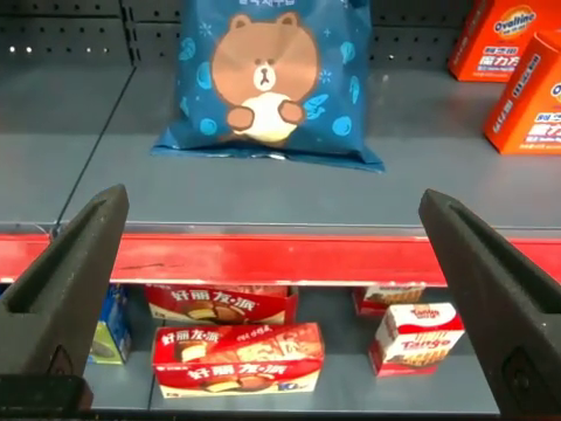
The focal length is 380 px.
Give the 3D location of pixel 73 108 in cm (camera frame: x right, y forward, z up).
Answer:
(-21.3, 37.5, 10.5)

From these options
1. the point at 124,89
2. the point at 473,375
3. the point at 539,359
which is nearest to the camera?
the point at 539,359

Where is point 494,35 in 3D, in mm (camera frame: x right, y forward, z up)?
(235, 439, 193)

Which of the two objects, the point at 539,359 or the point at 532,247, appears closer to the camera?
the point at 539,359

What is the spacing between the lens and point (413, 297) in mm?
648

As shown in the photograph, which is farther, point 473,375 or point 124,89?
point 473,375

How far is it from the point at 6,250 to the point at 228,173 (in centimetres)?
17.5

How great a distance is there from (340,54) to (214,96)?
0.101 m

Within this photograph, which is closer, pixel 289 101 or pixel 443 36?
pixel 289 101

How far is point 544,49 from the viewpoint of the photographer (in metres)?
0.311

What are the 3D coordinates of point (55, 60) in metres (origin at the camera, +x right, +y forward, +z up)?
(-0.277, 0.448, 0.185)

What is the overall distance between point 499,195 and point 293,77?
0.187 m

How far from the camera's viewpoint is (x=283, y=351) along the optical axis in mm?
510

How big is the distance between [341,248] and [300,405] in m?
0.381

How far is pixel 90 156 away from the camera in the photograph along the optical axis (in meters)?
0.321

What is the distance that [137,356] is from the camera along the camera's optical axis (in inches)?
22.99

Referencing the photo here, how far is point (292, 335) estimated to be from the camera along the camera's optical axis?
20.70 inches

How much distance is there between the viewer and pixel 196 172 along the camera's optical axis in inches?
12.23

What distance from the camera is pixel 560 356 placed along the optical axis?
0.237 feet

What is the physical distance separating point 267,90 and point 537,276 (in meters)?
0.242

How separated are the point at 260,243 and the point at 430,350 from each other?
0.405m

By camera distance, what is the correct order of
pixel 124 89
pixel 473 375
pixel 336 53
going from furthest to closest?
1. pixel 473 375
2. pixel 124 89
3. pixel 336 53

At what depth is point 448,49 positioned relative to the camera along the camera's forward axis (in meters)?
0.482
